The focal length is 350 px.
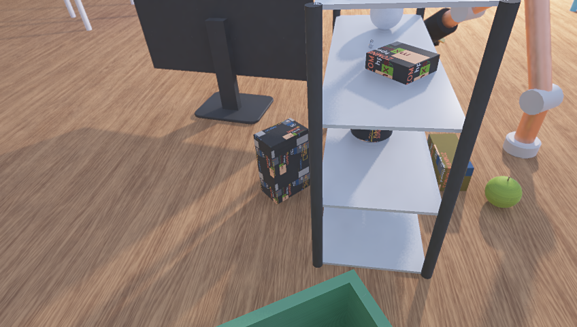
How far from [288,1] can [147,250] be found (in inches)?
26.09

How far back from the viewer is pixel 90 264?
2.218ft

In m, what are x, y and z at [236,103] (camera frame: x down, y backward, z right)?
(-0.184, -1.083, -0.161)

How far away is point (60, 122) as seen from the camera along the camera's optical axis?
3.703 ft

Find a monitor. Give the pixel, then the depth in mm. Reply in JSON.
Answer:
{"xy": [228, 47], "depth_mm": 977}

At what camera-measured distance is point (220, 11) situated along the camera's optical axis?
0.944 metres

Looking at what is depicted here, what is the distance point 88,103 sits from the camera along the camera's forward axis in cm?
122.5

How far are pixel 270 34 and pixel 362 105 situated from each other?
54.2 cm

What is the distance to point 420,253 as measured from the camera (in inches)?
25.32

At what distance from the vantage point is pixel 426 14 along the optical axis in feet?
5.841

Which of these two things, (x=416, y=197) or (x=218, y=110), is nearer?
(x=416, y=197)

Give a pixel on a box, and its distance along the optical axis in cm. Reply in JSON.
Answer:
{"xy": [283, 159], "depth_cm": 71.6}

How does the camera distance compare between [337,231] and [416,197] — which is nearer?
[416,197]

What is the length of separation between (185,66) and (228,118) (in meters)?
0.219

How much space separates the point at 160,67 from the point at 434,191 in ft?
3.029

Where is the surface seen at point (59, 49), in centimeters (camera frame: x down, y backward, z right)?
(-55.4, -170.4, -111.3)

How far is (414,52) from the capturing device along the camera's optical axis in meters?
0.560

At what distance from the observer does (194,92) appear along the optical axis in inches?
48.86

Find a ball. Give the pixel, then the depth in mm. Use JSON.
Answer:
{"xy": [386, 17], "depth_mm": 697}

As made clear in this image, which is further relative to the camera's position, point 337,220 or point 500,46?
point 337,220
